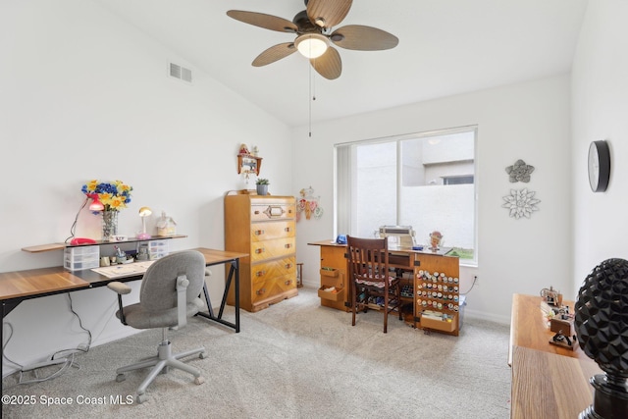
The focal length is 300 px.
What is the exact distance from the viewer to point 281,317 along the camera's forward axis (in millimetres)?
3434

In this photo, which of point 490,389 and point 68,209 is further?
point 68,209

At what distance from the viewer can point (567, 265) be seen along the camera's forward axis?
2.97 m

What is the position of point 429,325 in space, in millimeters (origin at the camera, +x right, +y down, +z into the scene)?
(1126, 1131, 2914)

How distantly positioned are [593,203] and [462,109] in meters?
1.85

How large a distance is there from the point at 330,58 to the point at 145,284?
2.13 m

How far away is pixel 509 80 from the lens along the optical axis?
10.3ft

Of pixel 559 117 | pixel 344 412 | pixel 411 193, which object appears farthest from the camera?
pixel 411 193

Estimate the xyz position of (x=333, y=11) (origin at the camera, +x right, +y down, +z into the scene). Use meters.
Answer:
(0.12, -1.22, 1.83)

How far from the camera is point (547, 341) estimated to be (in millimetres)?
1367

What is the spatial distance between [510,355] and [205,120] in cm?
372

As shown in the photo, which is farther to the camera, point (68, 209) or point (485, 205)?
point (485, 205)

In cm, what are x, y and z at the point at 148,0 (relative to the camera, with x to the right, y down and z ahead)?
(-149, -189, 270)

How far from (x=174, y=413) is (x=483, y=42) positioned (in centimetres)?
369

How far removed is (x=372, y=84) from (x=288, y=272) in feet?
8.68

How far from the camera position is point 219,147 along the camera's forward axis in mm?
3875

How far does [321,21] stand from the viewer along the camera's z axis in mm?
1953

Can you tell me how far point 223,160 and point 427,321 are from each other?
3056 mm

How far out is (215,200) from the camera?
385cm

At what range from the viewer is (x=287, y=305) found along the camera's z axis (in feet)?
12.6

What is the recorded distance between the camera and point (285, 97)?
4.05 m

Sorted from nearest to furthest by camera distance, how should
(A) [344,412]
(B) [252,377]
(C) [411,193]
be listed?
1. (A) [344,412]
2. (B) [252,377]
3. (C) [411,193]

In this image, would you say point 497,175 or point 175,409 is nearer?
point 175,409
